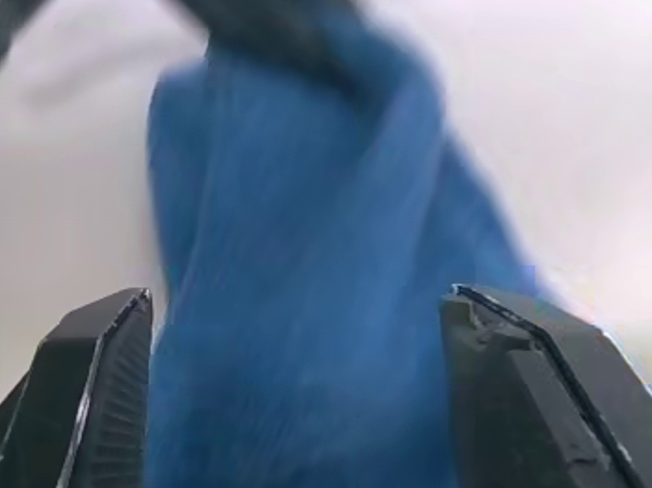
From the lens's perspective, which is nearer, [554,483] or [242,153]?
[554,483]

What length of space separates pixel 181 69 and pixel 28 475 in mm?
144

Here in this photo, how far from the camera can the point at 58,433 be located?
6.5cm

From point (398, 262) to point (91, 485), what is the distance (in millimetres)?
98

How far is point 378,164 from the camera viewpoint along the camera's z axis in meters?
0.17

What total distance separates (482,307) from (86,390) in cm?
4.9

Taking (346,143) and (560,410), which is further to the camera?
(346,143)

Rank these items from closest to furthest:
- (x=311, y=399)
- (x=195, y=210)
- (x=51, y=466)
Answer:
(x=51, y=466)
(x=311, y=399)
(x=195, y=210)

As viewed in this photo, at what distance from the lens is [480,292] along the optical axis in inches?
3.75

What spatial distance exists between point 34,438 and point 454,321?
0.185 ft

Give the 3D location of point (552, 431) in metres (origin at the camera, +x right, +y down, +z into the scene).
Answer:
(0.020, 0.017, 0.069)

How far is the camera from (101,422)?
0.225 feet

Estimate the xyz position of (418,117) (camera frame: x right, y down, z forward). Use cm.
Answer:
(2.2, -3.0, 18.0)

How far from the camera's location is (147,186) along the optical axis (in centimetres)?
18.2

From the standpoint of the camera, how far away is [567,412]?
7.1 cm

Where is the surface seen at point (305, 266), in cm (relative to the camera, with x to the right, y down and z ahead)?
(-0.4, 0.4, 14.9)

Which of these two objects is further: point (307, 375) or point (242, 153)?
point (242, 153)

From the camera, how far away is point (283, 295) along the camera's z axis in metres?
0.14

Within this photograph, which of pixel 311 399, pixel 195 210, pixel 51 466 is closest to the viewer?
pixel 51 466

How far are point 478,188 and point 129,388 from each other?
11.7 centimetres

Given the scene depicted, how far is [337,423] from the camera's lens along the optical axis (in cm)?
12.3

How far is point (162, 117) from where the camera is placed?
0.599ft

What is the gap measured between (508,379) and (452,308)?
0.076 feet
